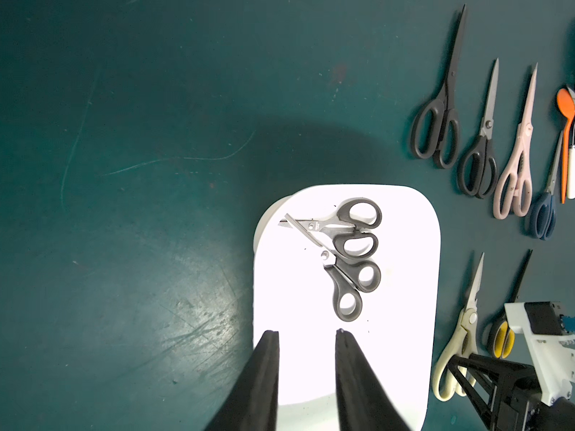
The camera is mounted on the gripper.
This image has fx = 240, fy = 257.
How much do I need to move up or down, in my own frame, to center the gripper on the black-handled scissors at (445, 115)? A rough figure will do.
A correction of 2 inches up.
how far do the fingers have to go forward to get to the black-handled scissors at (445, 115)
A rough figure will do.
9 inches forward.
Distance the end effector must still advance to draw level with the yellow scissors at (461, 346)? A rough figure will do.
Roughly 6 inches ahead of the tips.
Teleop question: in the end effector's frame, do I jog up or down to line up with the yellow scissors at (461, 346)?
Move the gripper down.
